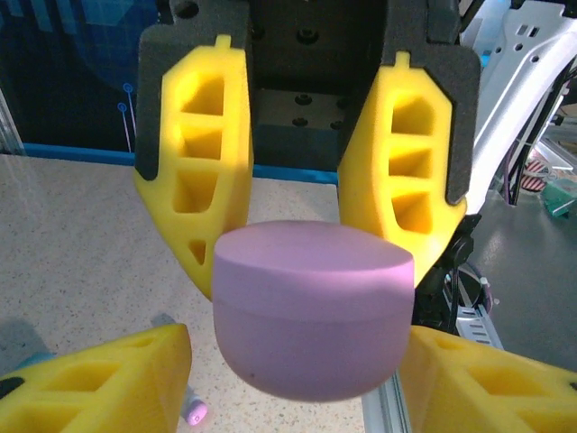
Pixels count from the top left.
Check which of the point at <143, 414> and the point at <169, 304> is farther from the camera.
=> the point at <169, 304>
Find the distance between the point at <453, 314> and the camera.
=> 42.8 cm
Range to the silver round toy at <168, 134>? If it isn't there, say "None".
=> None
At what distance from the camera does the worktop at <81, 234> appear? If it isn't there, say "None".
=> 51.0 cm
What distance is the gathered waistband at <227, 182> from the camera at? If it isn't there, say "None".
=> None
